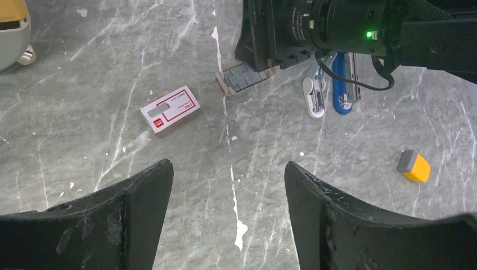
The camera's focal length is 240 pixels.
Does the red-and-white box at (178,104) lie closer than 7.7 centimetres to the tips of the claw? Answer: no
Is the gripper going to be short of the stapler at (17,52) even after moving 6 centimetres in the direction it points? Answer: yes
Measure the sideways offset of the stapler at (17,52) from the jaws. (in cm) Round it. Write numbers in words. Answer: left: twenty-one centimetres
